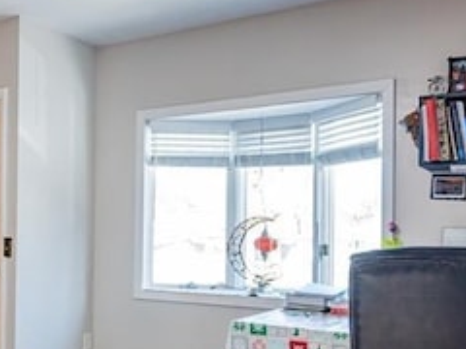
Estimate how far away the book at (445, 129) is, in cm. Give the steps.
Edges: (442, 98), (446, 160)
Actual size: about 29.7 cm
Size in pixels = sqrt((446 - 442)^2 + (160 - 98)^2) = 62 px
Focal length: about 580 px
Distance = focal length * actual size / size in pixels = 580 * 29.7 / 62 = 277.8 cm
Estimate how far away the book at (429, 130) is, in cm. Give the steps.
Edges: (428, 98), (432, 163)
Actual size: about 31.1 cm
Size in pixels = sqrt((432 - 428)^2 + (163 - 98)^2) = 65 px
Distance = focal length * actual size / size in pixels = 580 * 31.1 / 65 = 277.5 cm
